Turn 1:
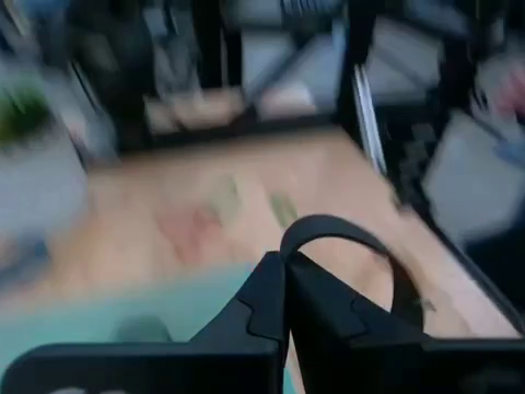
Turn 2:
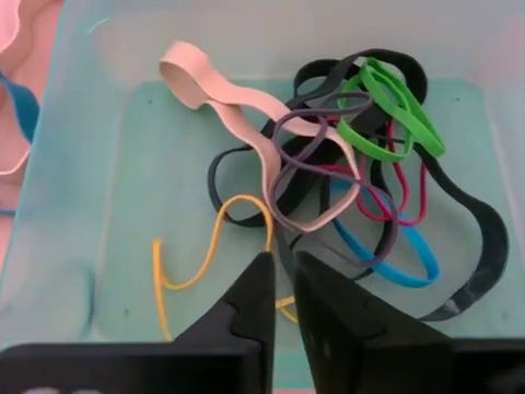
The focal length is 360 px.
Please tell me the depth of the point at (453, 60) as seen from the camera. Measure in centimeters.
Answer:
22.2cm.
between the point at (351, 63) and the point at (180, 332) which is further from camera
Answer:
The point at (351, 63).
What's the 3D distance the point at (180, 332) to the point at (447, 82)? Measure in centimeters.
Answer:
22.5cm.
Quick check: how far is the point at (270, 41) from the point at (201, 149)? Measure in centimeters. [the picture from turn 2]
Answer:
7.7cm.
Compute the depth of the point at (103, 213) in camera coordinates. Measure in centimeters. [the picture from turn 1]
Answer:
46.9cm.
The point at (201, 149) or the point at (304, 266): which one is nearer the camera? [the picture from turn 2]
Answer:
The point at (304, 266).
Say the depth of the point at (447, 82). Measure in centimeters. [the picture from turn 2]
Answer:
23.4cm.
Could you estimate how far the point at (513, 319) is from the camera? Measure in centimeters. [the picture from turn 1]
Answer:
37.5cm.
